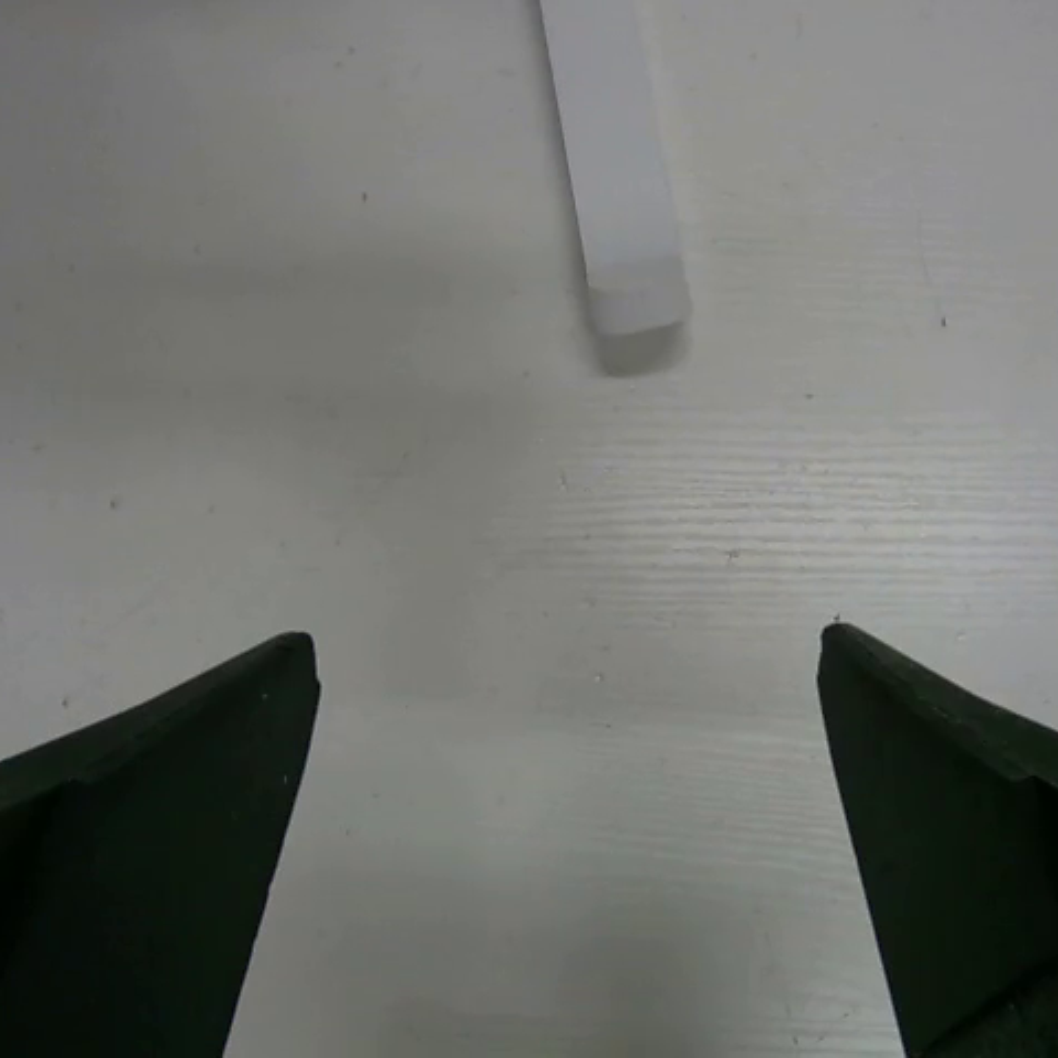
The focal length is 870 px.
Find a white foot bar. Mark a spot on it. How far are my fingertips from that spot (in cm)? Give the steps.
Where the fingertips would meet: pixel (566, 648), depth ≈ 14.9 cm
White foot bar: pixel (616, 197), depth ≈ 26.7 cm
Ahead = object depth - fingertip depth = 26.7 - 14.9 = 11.8 cm
Right of the fingertips ≈ 1.1 cm
Down from the fingertips ≈ -12.3 cm
Straight-line distance = sqrt(ahead^2 + right^2 + down^2) = sqrt(11.8^2 + 1.1^2 + (-12.3)^2) = 17.1 cm
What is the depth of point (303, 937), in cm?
24.9
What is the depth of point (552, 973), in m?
0.243
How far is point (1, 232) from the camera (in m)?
0.302
